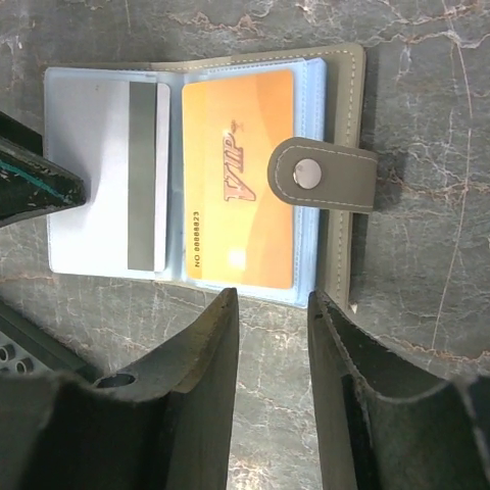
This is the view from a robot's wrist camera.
The side of the gripper that the card holder @ 347,102 is on is the right.
Seen from the camera, the white card @ 97,174 lies at a depth of 20.4 centimetres.
The gap between the jaw tips and the orange card @ 235,123 is about 7.6 centimetres.
The remaining forward travel before the fingers are even with the card holder @ 347,102 is 6.9 centimetres.
For alignment with the white card @ 97,174, the direction of travel is left.
